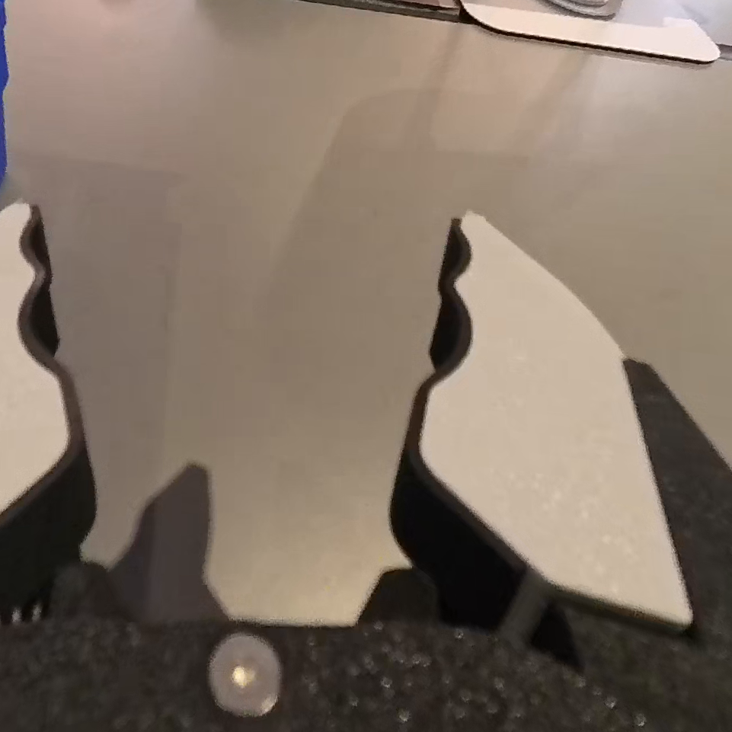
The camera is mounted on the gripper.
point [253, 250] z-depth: 28.6 cm.
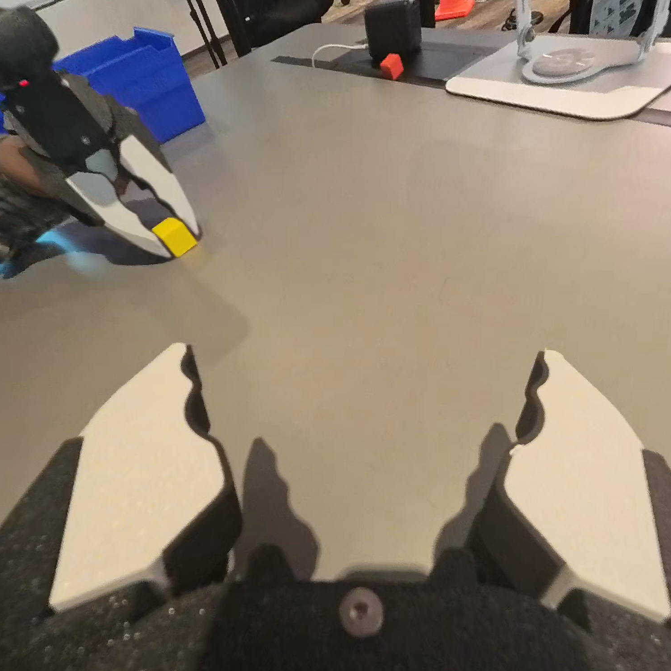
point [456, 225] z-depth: 29.7 cm.
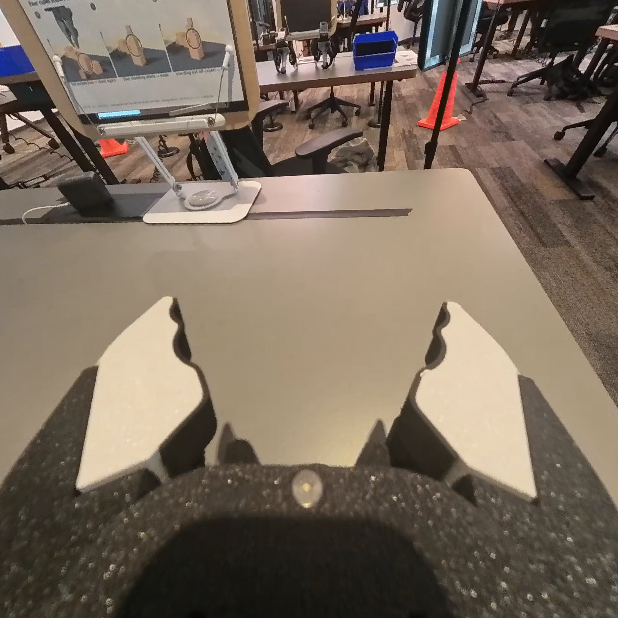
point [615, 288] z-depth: 118.9 cm.
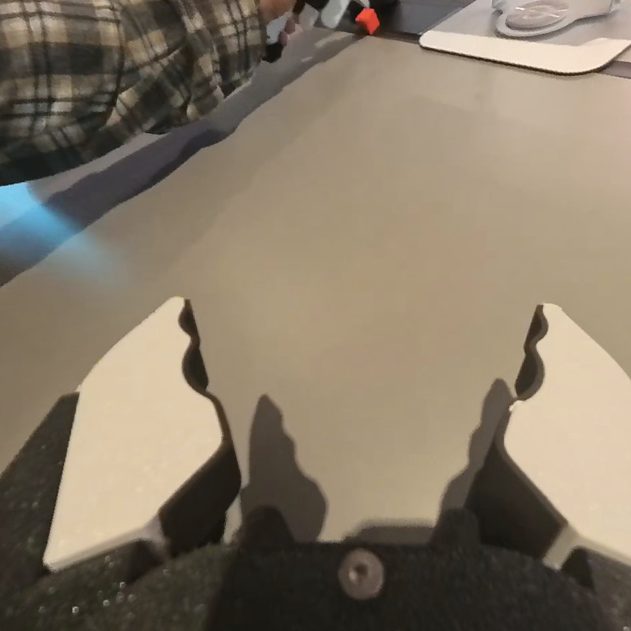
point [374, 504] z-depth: 17.4 cm.
